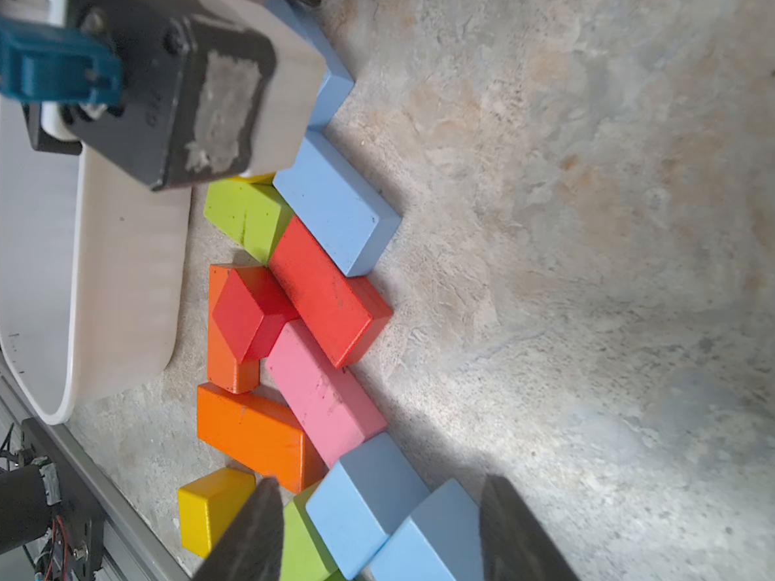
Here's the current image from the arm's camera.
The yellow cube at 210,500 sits 17.1 centimetres from the gripper's fingertips.
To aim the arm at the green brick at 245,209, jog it 6.9 centimetres to the left and 0.5 centimetres up.
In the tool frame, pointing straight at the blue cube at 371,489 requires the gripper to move down.
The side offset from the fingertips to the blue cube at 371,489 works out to 0.4 centimetres to the left.
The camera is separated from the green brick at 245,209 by 21.9 centimetres.
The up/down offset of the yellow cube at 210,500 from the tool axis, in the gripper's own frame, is 12.1 centimetres down.
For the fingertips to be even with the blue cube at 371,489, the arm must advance 4.5 centimetres.
